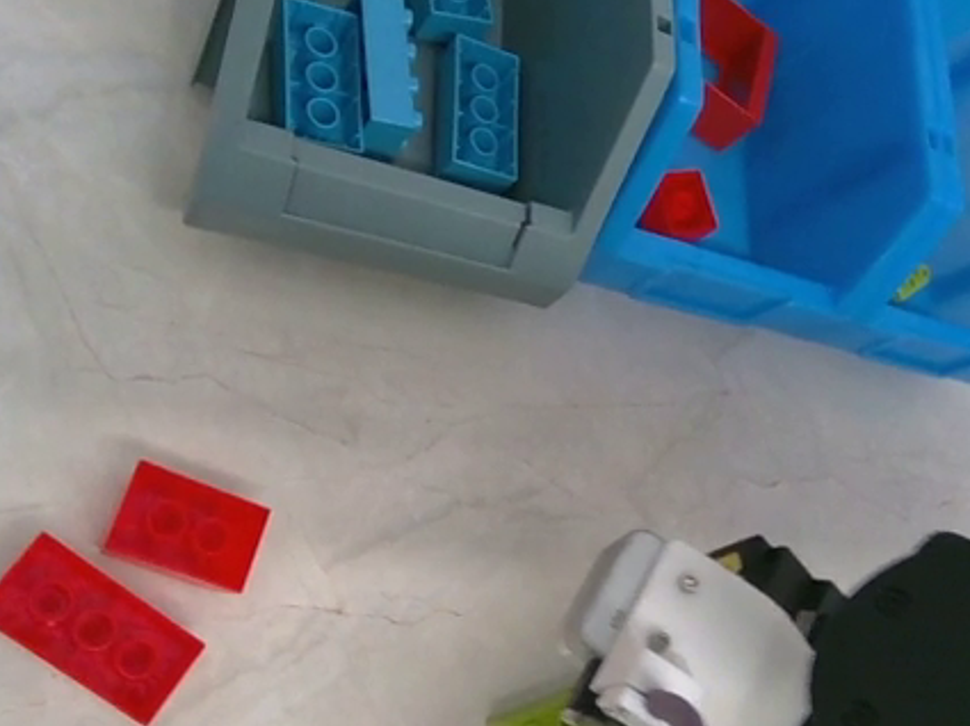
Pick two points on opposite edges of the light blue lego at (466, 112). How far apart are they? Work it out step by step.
Physical size ≈ 3.5 cm
Endpoints: (436, 111), (516, 114)
Size in pixels = √((516 − 436)² + (114 − 111)²) = 80 px
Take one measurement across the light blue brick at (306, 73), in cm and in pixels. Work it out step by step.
Physical size ≈ 3.4 cm
Endpoints: (272, 75), (359, 72)
Size in pixels = √((359 − 272)² + (75 − 72)²) = 87 px
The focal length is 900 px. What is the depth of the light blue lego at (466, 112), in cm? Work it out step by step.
Distance = focal length × physical size / size in pixels = 900 × 3.5 / 80 = 39.4 cm
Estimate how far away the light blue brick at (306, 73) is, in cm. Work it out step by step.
Distance = focal length × physical size / size in pixels = 900 × 3.4 / 87 = 35.2 cm
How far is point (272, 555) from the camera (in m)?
0.337
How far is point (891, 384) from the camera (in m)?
0.528
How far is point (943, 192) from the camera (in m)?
0.394
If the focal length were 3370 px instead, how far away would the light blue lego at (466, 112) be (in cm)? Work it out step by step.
Distance = focal length × physical size / size in pixels = 3370 × 3.5 / 80 = 147.4 cm
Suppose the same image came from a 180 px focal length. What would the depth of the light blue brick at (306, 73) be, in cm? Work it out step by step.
Distance = focal length × physical size / size in pixels = 180 × 3.4 / 87 = 7.0 cm
